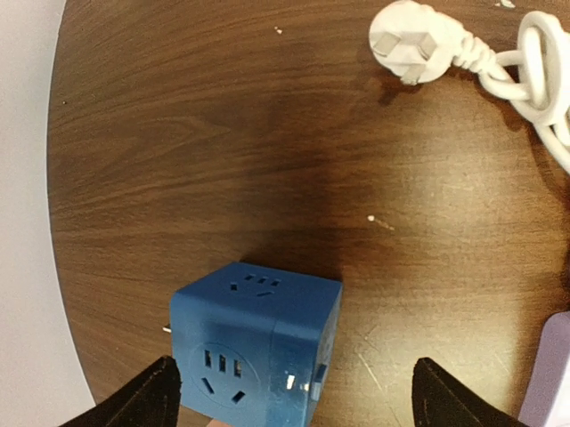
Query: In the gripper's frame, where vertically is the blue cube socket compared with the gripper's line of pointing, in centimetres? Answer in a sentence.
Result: You need 1.4 cm up.
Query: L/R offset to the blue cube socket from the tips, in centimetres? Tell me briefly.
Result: Estimate: 1.4 cm left.
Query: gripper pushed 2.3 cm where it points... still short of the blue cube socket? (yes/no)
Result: no
